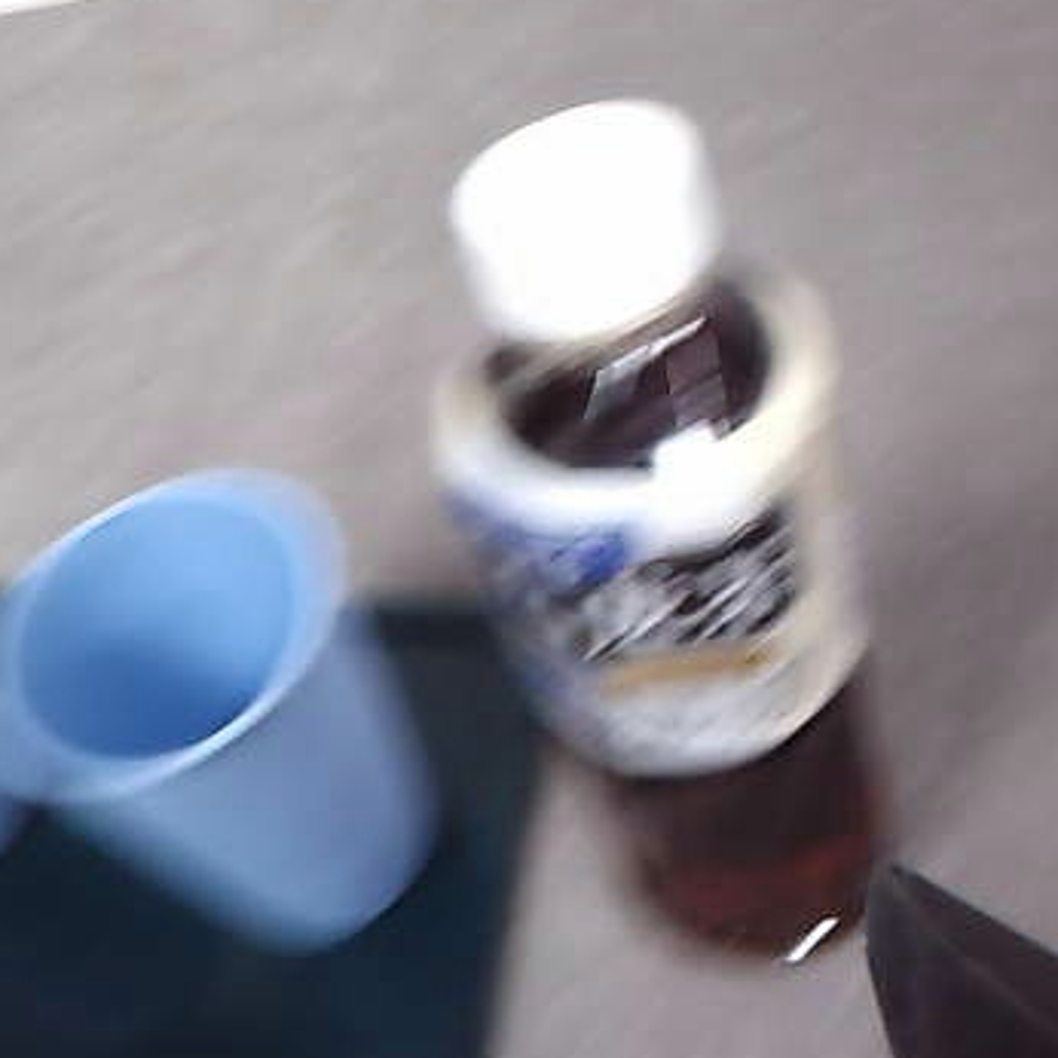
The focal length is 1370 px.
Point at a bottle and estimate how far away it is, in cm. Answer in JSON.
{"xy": [634, 451], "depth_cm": 20.3}
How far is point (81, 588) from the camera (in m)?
0.333
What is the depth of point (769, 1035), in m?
0.321
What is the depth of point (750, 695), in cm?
24.1
